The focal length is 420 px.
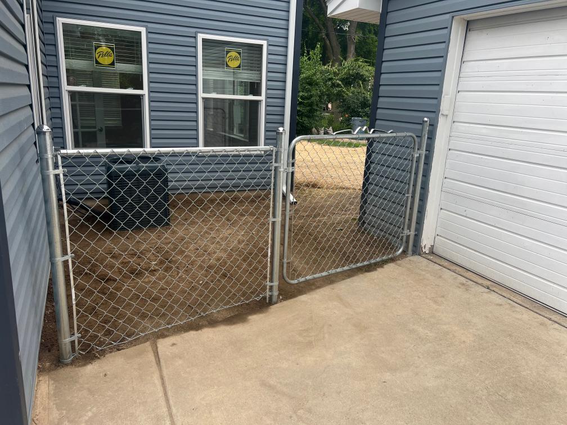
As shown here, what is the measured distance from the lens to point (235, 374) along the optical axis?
91.6 inches

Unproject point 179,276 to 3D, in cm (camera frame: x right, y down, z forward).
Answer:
(-90, 55, 359)

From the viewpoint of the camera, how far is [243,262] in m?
3.95

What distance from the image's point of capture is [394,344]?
2.67 metres

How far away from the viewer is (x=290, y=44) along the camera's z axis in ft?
20.7

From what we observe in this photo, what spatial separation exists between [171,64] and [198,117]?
2.55 ft

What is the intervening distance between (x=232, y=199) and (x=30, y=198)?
3.77 meters

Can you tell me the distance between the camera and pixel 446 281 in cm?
362

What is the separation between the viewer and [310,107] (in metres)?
16.0

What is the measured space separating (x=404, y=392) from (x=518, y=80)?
2562 millimetres

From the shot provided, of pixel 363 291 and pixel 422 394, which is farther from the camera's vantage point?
pixel 363 291

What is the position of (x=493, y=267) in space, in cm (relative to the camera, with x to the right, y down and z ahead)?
(182, 47, 362)

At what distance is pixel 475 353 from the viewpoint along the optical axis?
260 cm

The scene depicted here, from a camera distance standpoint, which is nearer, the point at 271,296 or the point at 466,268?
the point at 271,296

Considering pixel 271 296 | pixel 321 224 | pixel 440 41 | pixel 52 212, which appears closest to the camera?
pixel 52 212

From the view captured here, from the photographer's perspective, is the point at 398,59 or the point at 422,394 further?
the point at 398,59

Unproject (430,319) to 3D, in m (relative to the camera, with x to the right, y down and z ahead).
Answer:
(1.05, 0.77, 2.99)

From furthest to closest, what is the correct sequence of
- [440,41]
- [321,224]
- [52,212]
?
[321,224]
[440,41]
[52,212]

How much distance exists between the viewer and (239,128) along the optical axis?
255 inches

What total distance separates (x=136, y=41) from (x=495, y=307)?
5202 millimetres

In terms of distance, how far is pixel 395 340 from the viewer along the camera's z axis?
8.89 ft

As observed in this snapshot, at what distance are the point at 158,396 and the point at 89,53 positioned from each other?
4721mm

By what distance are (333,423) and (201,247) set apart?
8.62 feet
